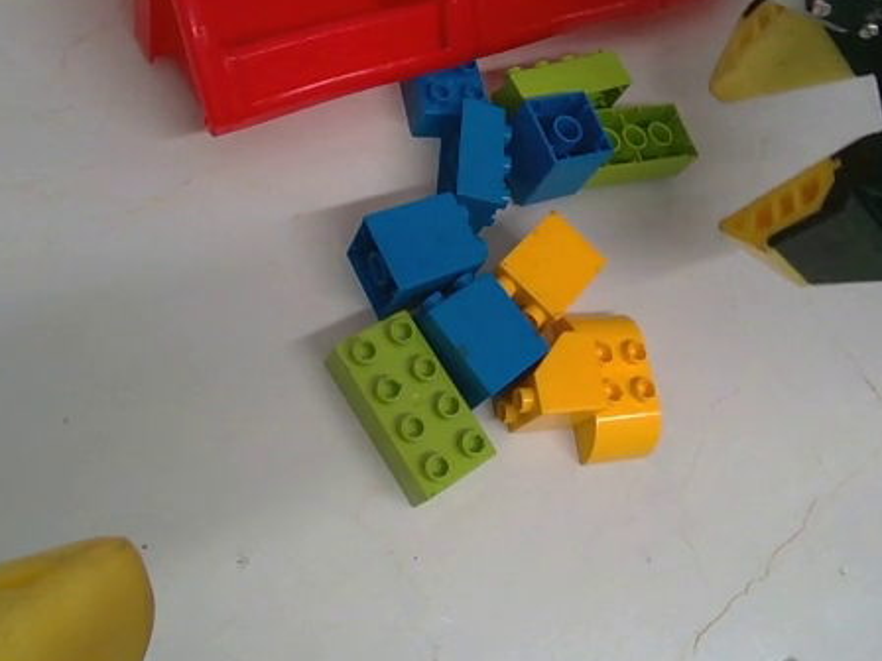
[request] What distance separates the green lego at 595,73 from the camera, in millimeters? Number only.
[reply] 360
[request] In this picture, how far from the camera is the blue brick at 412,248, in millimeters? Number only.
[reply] 286
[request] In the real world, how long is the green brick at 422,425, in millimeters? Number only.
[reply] 61
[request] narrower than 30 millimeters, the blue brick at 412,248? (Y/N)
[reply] N.
